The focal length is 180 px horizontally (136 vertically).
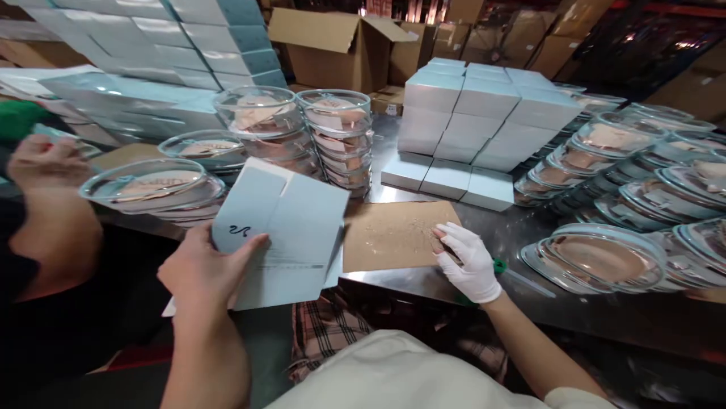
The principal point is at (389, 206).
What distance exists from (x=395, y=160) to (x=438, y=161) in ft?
0.507

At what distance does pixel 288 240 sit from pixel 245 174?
0.524ft

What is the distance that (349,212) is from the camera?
53.2 cm

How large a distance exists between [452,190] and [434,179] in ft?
0.239

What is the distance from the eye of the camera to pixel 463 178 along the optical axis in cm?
58.1

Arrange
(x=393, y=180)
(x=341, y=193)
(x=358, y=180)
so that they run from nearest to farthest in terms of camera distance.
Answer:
(x=341, y=193)
(x=358, y=180)
(x=393, y=180)

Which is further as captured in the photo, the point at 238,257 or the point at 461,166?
the point at 461,166

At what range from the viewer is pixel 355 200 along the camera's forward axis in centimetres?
57.6

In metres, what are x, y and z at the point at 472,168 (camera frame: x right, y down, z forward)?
(0.287, -0.173, 0.624)

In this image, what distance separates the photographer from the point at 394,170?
0.586 meters

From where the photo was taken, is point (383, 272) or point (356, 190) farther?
point (356, 190)

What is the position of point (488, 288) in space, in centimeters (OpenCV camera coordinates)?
(14.5, 16.1, 26.4)

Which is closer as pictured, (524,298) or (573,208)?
(524,298)

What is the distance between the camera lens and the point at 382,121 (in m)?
1.047

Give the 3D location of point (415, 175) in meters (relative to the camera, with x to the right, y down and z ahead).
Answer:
(0.080, -0.126, 0.571)

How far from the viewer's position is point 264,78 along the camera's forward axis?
601 millimetres

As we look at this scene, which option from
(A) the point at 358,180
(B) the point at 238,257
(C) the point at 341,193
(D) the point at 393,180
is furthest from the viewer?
(D) the point at 393,180

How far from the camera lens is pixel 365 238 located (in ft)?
1.527

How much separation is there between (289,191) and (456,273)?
33.2 cm

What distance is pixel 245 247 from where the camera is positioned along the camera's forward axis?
260mm

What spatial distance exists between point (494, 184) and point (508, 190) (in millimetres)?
46

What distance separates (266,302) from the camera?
0.963ft

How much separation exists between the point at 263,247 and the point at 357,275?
213 millimetres
